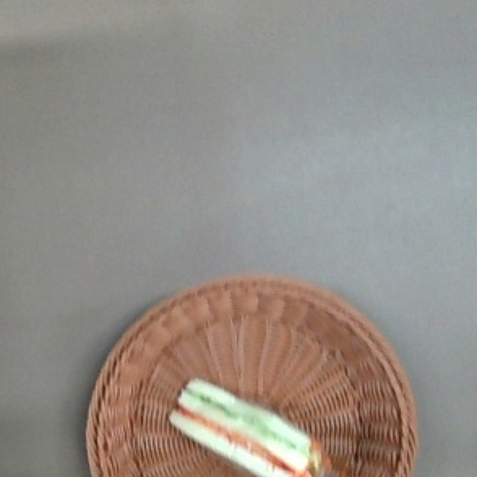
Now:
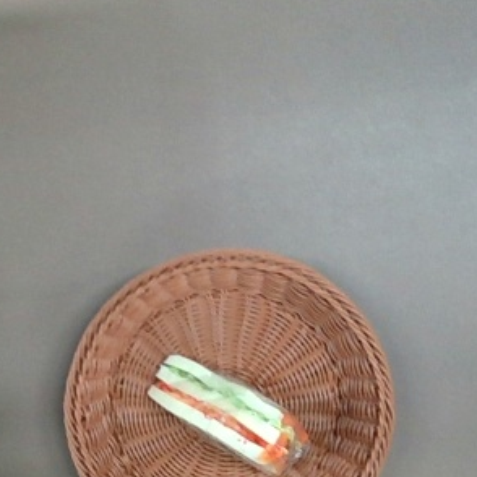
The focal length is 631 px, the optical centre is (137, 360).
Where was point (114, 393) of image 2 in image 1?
[135, 419]
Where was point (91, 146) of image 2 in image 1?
[110, 173]
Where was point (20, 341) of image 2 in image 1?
[39, 367]
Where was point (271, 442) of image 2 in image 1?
[299, 468]
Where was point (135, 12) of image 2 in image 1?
[154, 41]
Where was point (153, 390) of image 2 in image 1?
[174, 415]
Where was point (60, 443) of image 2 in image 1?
[80, 470]
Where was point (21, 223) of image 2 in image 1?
[40, 249]
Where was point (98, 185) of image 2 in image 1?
[117, 212]
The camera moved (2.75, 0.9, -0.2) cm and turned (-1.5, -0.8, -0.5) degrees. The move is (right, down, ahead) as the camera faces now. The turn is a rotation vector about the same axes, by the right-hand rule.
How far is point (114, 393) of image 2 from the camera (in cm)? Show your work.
Same point in image 1: (135, 419)
Lens distortion: small
Without the rotation = (135, 419) rotated by (1.5, 0.8, 0.5) degrees = (143, 402)
Disparity in x = 143 - 114 = 29 px
Pixels from centre = 143 - 137 = 6 px
Depth = (focal length * move right - pixels from centre * move ahead) / disparity = (631 * 2.75 - 6 * (-0.2)) / 29 = (1735.25 - (-1.2)) / 29 = 1736.45 / 29 = 59.9 cm
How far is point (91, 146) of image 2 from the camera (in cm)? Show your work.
Same point in image 1: (110, 173)
Lens distortion: small
Without the rotation = (110, 173) rotated by (1.5, 0.8, 0.5) degrees = (120, 155)
Disparity in x = 120 - 91 = 29 px
Pixels from centre = 120 - 137 = -17 px
Depth = (focal length * move right - pixels from centre * move ahead) / disparity = (631 * 2.75 - (-17) * (-0.2)) / 29 = (1735.25 - 3.4) / 29 = 1731.85 / 29 = 59.7 cm
